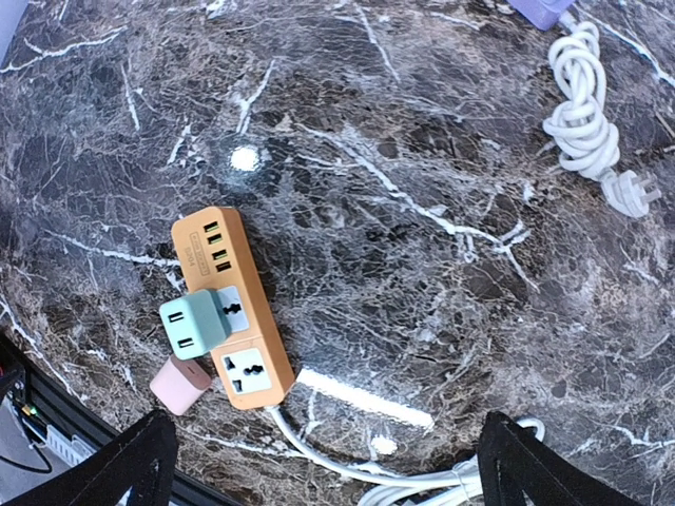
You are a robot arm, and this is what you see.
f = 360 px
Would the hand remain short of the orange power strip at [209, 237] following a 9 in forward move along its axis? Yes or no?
No
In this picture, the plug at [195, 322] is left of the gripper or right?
Left
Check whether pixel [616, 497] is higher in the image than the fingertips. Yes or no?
No
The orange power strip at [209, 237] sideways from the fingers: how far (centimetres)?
Left 9.0 cm
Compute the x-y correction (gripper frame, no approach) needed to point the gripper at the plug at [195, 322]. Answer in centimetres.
Left 8.6 cm; down 4.7 cm
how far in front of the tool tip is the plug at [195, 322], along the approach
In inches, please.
~4.6 in
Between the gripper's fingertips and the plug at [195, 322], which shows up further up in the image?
The plug at [195, 322]
